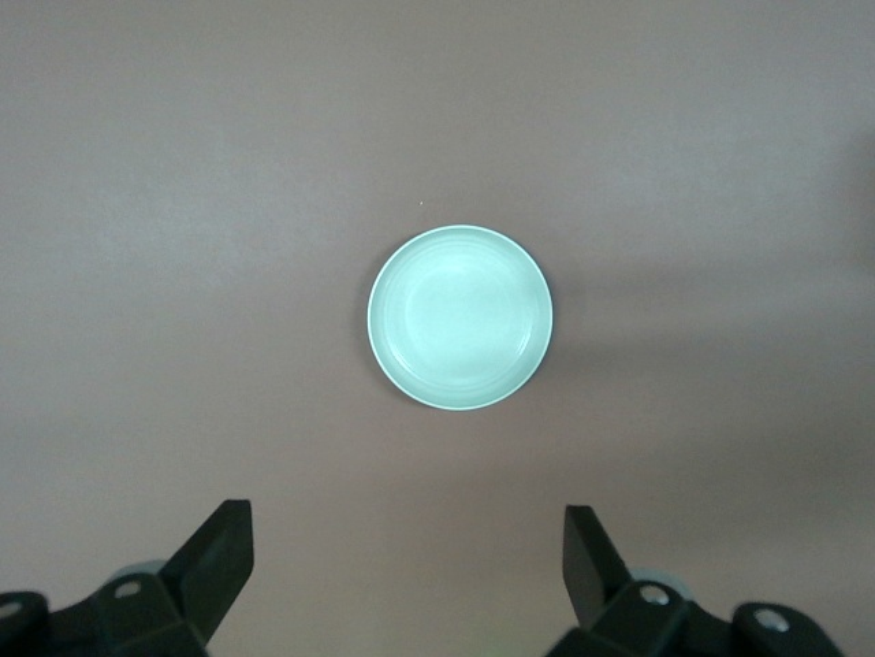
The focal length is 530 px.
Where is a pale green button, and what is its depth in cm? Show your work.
Position in the image: (460, 308)
Opposite edges: (368, 318), (551, 318)
Size in pixels = 551 - 368 = 183 px
Actual size: about 18.0 cm
Distance = focal length * actual size / size in pixels = 530 * 18.0 / 183 = 52.1 cm
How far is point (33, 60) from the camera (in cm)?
49.9
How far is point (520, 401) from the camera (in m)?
0.550
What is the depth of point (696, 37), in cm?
49.7
